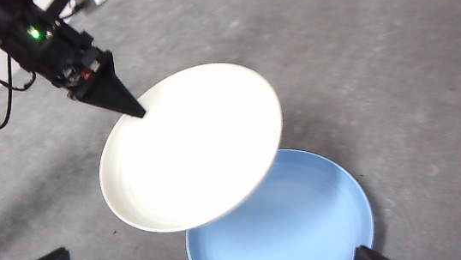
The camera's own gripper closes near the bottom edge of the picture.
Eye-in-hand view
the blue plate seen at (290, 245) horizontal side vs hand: right
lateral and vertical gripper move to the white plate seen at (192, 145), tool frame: left 21 millimetres, then down 55 millimetres
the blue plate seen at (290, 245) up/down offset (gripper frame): down 159 millimetres
